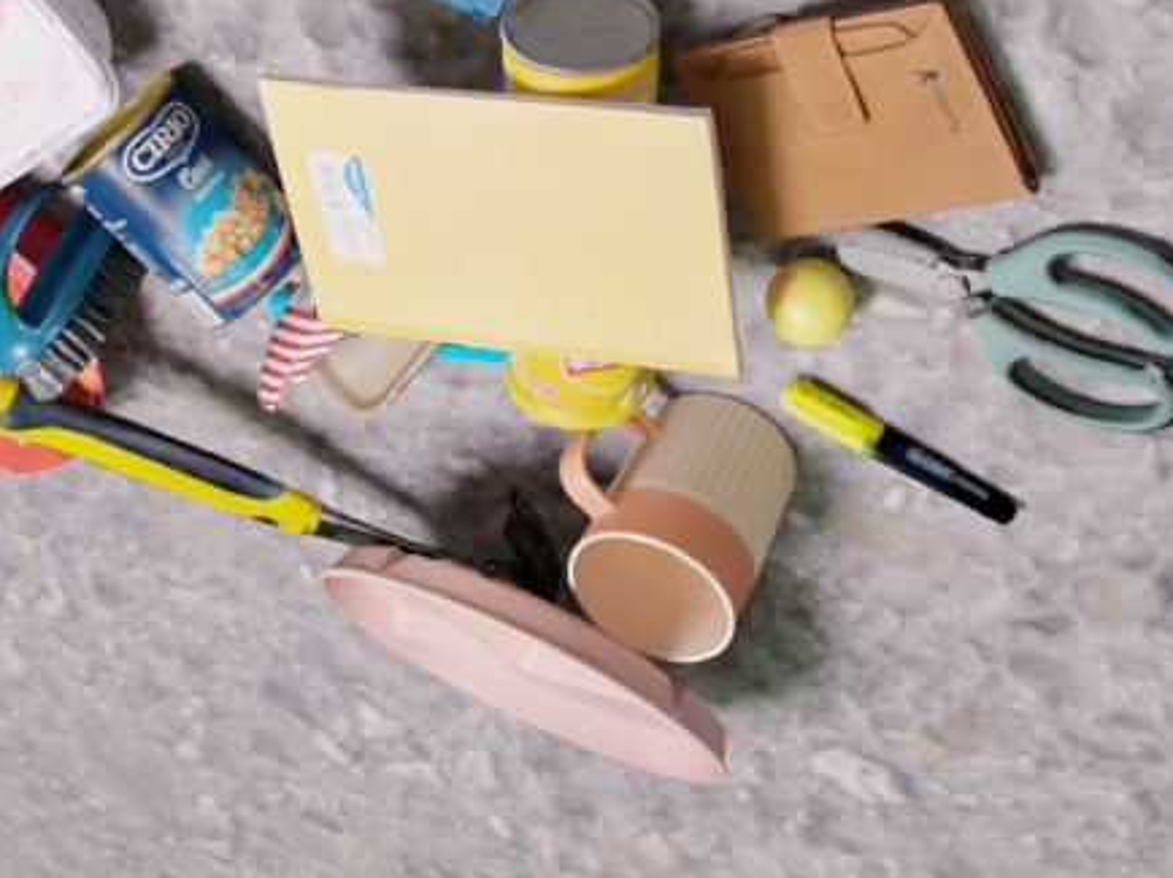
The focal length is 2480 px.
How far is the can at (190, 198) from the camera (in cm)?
122.5
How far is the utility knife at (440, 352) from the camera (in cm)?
126.0
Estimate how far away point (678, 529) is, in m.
1.155
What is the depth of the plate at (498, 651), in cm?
126.2
